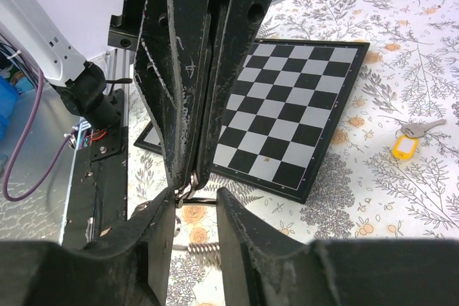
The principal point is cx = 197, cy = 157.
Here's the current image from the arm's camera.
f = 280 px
### so where's the silver key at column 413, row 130 relative to the camera? x, y, z please, in inches, axes x right, y down, z forward.
(11.6, -1.5, 14.8)

### Measured from the gripper fingertips, where does the yellow tag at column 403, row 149 sit? Use inches and the camera axes x right, y down, z forward, and give x, y, z.
(10.8, -1.1, 8.5)

